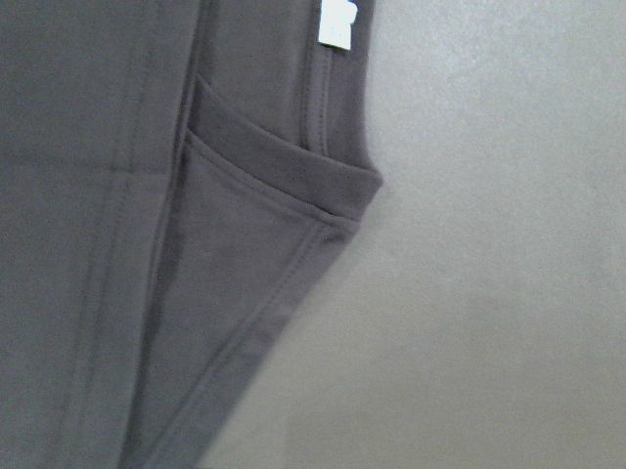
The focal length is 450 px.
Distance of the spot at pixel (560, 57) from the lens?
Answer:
0.175 m.
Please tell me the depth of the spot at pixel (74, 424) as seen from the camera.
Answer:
0.156 m.
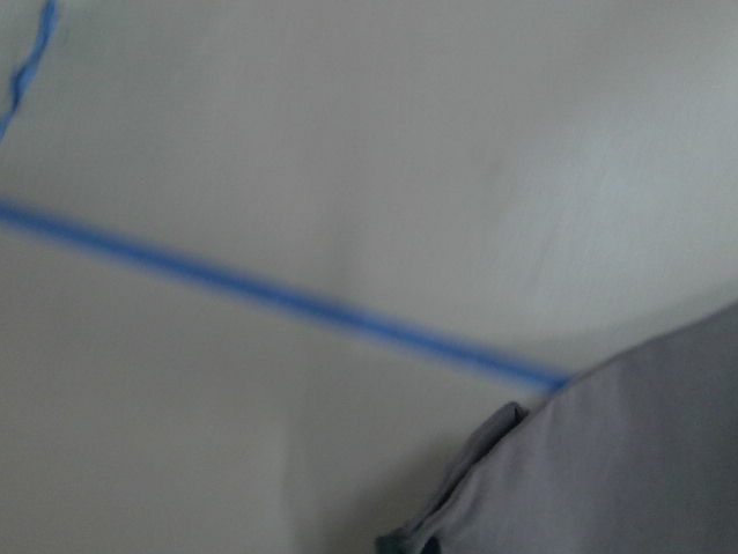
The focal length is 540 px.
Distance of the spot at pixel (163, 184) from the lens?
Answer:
0.240 m.
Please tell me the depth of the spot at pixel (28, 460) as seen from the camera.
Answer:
0.214 m.
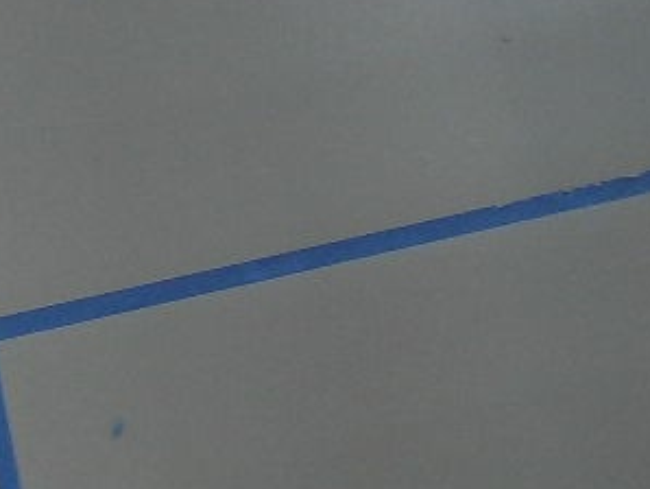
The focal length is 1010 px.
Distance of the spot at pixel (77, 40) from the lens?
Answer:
0.458 m.
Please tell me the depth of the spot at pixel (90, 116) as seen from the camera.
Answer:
0.451 m.
